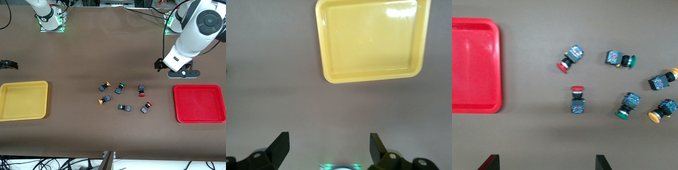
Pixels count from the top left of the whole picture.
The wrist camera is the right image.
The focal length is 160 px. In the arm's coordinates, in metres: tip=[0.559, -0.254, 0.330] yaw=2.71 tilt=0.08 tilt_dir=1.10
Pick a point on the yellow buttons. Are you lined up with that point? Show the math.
Yellow buttons: at (662, 81)
Where the gripper would land: (555, 98)
Offset right in the image ≈ 0.312 m
Offset up in the image ≈ 0.046 m
Image right, in the arm's axes = (cos(yaw), sin(yaw)) = (cos(2.71), sin(2.71)) = (-0.908, 0.418)
Image up, in the arm's axes = (-sin(yaw), cos(yaw)) = (-0.418, -0.908)
Move = offset right × image right + offset up × image up = 0.312 × (-0.908, 0.418) + 0.046 × (-0.418, -0.908) = (-0.303, 0.089) m
Target = tip + move = (0.559, -0.254) + (-0.303, 0.089) = (0.256, -0.165) m
Distance to move = √((-0.303)² + 0.089²) = 0.316 m
Lined up (within 0.02 m)? 0.316 ≥ 0.02, so no
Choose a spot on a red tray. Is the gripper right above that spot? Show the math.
Red tray: at (460, 65)
Where the gripper would land: (555, 98)
Offset right in the image ≈ -0.277 m
Offset up in the image ≈ 0.104 m
Image right, in the arm's axes = (cos(yaw), sin(yaw)) = (cos(2.71), sin(2.71)) = (-0.908, 0.418)
Image up, in the arm's axes = (-sin(yaw), cos(yaw)) = (-0.418, -0.908)
Move = offset right × image right + offset up × image up = -0.277 × (-0.908, 0.418) + 0.104 × (-0.418, -0.908) = (0.208, -0.210) m
Target = tip + move = (0.559, -0.254) + (0.208, -0.210) = (0.767, -0.464) m
Distance to move = √(0.208² + (-0.210)²) = 0.296 m
Lined up (within 0.02 m)? 0.296 ≥ 0.02, so no
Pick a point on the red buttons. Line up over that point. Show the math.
Red buttons: at (571, 59)
Where the gripper would land: (555, 98)
Offset right in the image ≈ 0.047 m
Offset up in the image ≈ 0.112 m
Image right, in the arm's axes = (cos(yaw), sin(yaw)) = (cos(2.71), sin(2.71)) = (-0.908, 0.418)
Image up, in the arm's axes = (-sin(yaw), cos(yaw)) = (-0.418, -0.908)
Move = offset right × image right + offset up × image up = 0.047 × (-0.908, 0.418) + 0.112 × (-0.418, -0.908) = (-0.089, -0.082) m
Target = tip + move = (0.559, -0.254) + (-0.089, -0.082) = (0.470, -0.336) m
Distance to move = √((-0.089)² + (-0.082)²) = 0.121 m
Lined up before moving (within 0.02 m)? 0.121 ≥ 0.02, so no
